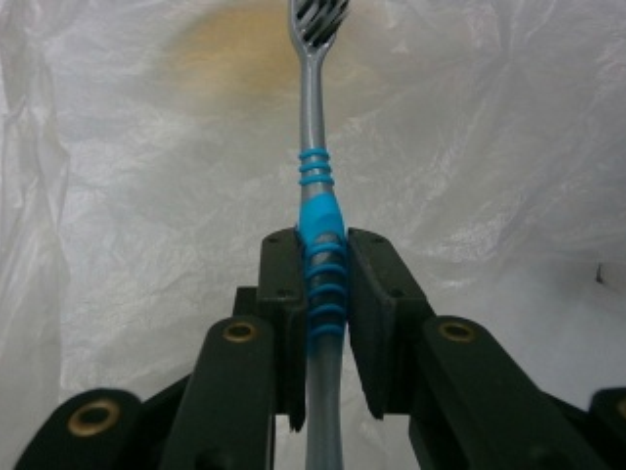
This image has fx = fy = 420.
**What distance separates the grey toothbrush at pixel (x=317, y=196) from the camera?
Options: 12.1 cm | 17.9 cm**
12.1 cm

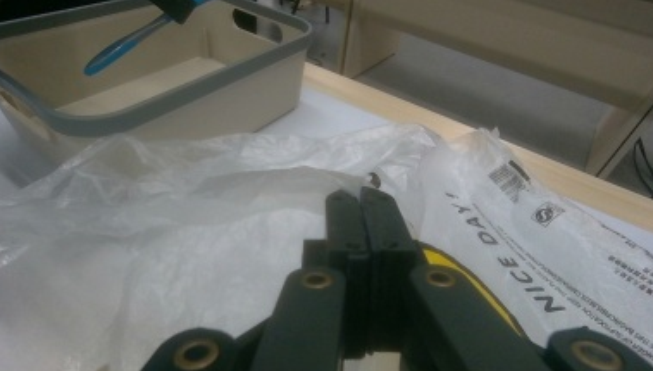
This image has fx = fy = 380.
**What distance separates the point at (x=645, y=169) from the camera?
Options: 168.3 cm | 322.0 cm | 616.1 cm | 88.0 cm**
168.3 cm

